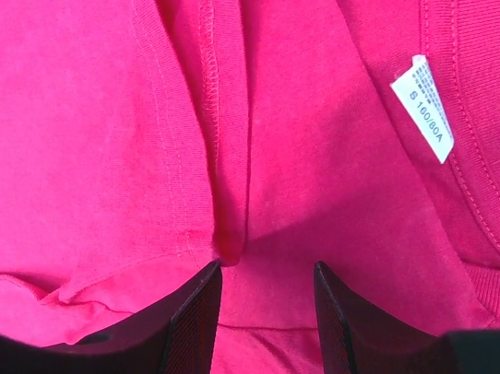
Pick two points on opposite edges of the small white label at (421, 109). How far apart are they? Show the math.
Actual size: about 2.6 cm
Edge pixels: (407, 70), (441, 163)
Apparent size = sqrt((441 - 407)^2 + (163 - 70)^2) = 99 px
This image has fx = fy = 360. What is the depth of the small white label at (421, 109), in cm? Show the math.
Depth = focal length * actual size / apparent size = 360 * 2.6 / 99 = 9.5 cm
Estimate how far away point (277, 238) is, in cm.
15.4
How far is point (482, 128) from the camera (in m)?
0.121
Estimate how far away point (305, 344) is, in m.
0.161
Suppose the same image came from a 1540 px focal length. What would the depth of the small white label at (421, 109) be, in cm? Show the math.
Depth = focal length * actual size / apparent size = 1540 * 2.6 / 99 = 40.4 cm
